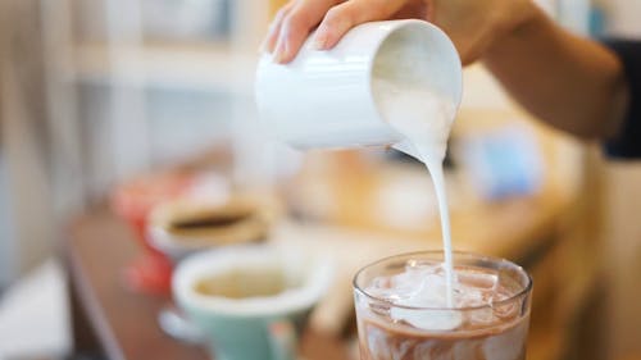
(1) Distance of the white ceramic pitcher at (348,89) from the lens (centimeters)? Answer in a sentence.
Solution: The depth of the white ceramic pitcher at (348,89) is 62 cm.
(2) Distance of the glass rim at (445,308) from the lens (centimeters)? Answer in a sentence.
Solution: The depth of the glass rim at (445,308) is 58 cm.
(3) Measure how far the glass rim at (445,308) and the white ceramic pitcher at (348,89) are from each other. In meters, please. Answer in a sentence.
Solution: Measured in 3D, the distance from the glass rim at (445,308) to the white ceramic pitcher at (348,89) is 0.11 m.
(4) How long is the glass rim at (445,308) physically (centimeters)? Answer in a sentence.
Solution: Tip to tip, the glass rim at (445,308) measures about 8 cm.
